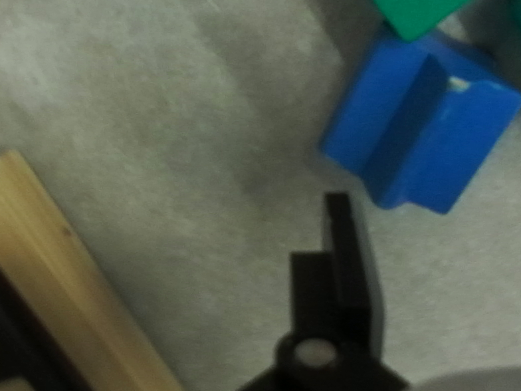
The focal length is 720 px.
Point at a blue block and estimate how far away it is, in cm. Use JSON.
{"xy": [424, 129], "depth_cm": 17.9}
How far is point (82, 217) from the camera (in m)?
0.263
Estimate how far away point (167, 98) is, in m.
0.233
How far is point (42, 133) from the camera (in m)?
0.249
